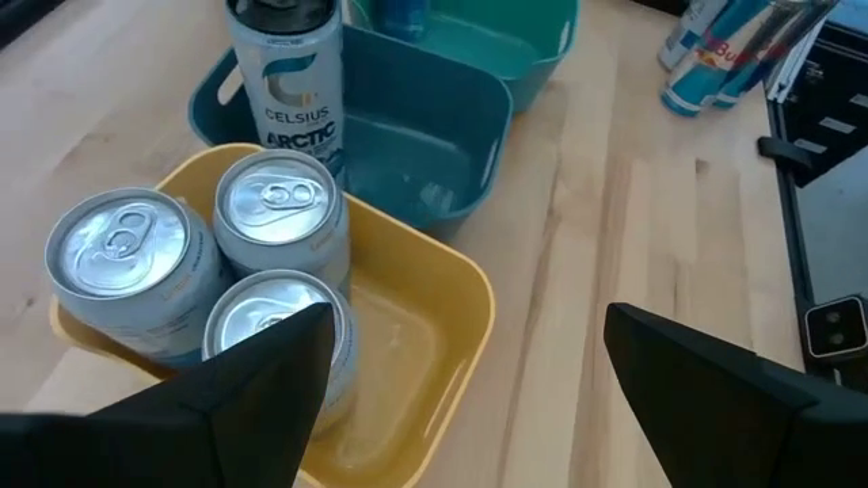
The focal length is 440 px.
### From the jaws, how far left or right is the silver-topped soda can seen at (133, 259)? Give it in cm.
Left by 13.9 cm

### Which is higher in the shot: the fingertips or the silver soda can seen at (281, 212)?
The silver soda can seen at (281, 212)

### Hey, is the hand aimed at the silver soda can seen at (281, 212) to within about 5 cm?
No

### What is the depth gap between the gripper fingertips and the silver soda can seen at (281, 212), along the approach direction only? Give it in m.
0.103 m

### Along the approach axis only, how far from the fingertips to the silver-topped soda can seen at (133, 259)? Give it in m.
0.074 m

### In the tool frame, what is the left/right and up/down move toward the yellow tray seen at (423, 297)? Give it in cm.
Left by 2.0 cm, down by 7.9 cm

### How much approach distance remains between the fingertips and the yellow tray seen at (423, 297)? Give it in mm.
175 mm

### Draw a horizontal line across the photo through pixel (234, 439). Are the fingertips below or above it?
Above

